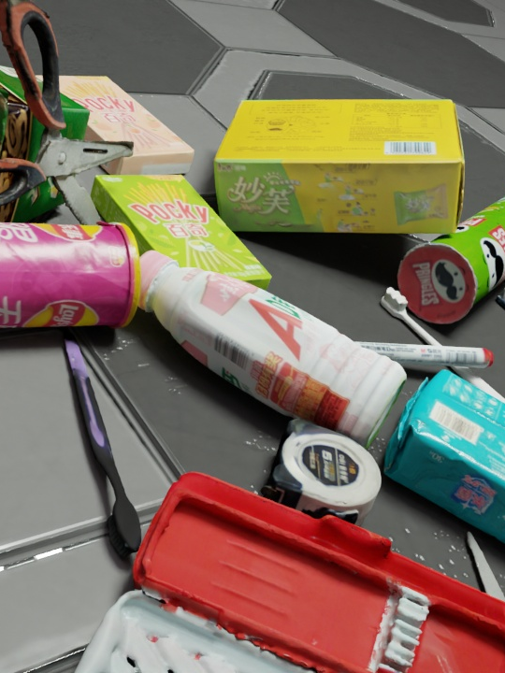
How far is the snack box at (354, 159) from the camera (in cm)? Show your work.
Edge pixels: (214, 166), (465, 166)
True span ≈ 22.8 cm
Span in pixels = 465 - 214 = 251 px
Focal length ≈ 860 px
Depth = focal length · true span / span in pixels = 860 · 22.8 / 251 = 78.1 cm
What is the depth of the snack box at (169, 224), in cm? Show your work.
Edge pixels: (95, 206), (266, 269)
True span ≈ 14.7 cm
Span in pixels = √((266 - 95)² + (269 - 206)²) = 182 px
Depth = focal length · true span / span in pixels = 860 · 14.7 / 182 = 69.5 cm
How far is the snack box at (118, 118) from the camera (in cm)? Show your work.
Edge pixels: (63, 75), (181, 174)
True span ≈ 14.7 cm
Span in pixels = √((181 - 63)² + (174 - 75)²) = 154 px
Depth = focal length · true span / span in pixels = 860 · 14.7 / 154 = 82.1 cm
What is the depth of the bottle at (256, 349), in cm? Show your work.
Edge pixels: (139, 263), (393, 405)
True span ≈ 19.6 cm
Span in pixels = √((393 - 139)² + (405 - 263)²) = 291 px
Depth = focal length · true span / span in pixels = 860 · 19.6 / 291 = 57.9 cm
